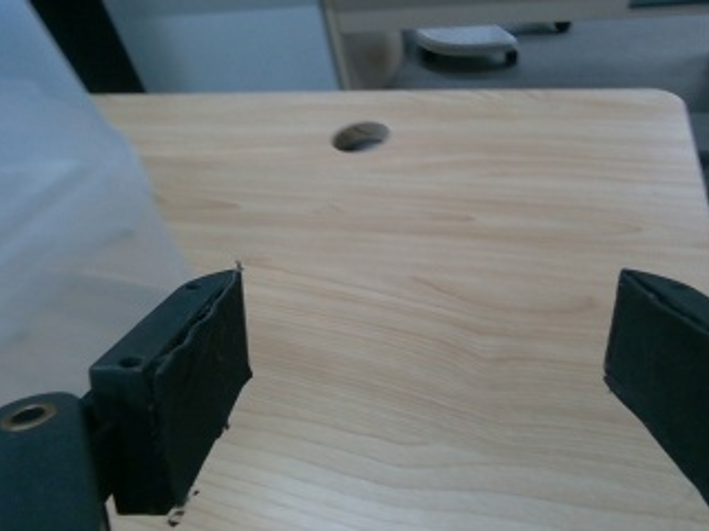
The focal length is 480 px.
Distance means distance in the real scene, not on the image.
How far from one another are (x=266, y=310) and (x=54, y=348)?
110 mm

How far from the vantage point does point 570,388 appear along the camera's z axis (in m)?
0.213

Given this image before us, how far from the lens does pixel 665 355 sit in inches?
3.02

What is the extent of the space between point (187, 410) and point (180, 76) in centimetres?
187.6

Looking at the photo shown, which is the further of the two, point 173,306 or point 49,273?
point 49,273

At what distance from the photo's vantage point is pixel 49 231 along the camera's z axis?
0.619 ft

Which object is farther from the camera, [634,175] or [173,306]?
[634,175]

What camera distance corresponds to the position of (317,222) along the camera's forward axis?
34.0cm

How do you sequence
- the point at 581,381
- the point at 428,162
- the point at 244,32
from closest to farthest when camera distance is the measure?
the point at 581,381 < the point at 428,162 < the point at 244,32

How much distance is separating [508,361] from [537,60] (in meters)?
1.818

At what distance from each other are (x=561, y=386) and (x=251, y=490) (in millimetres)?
145

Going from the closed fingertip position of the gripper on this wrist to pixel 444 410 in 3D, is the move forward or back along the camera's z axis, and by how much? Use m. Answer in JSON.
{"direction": "forward", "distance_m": 0.107}

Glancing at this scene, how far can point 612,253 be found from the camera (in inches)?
10.43

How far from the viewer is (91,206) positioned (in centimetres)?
20.3

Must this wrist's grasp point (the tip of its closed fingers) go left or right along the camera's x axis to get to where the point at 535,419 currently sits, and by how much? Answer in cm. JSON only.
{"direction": "right", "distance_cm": 6.3}

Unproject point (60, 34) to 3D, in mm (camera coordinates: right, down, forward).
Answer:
(-773, -613, 1319)

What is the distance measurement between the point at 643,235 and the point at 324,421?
208 mm

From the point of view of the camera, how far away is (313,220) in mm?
342

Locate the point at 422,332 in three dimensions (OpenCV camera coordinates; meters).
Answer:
(0.036, 0.036, 0.252)

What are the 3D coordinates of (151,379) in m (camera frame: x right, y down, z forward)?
(-0.026, 0.015, 0.065)

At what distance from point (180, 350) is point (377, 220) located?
0.264 metres

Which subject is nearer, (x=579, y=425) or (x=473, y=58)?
(x=579, y=425)

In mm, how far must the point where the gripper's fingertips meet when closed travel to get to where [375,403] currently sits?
131

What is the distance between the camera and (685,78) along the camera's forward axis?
146.2 cm

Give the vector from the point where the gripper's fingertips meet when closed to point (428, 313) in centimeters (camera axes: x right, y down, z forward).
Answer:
(2.4, 2.0, 15.0)

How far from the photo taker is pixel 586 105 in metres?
0.382

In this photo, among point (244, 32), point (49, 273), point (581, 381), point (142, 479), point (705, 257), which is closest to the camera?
point (142, 479)
